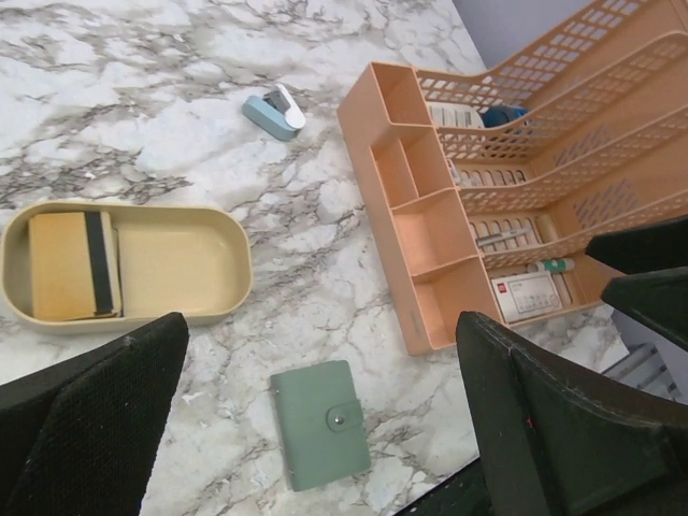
Is it the case that the spot at (10, 484) is closer to the camera than the spot at (427, 45)? -> Yes
Is it the case that the spot at (112, 97) is closer to the camera than the spot at (518, 476)? -> No
Is it the case that the spot at (485, 152) is closer to the camera than the spot at (679, 228)? -> No
Give me the range from the camera to the spot at (202, 467). -> 38.6 centimeters
Now find how far the spot at (202, 467) is from the spot at (427, 45). -> 67.2 centimeters
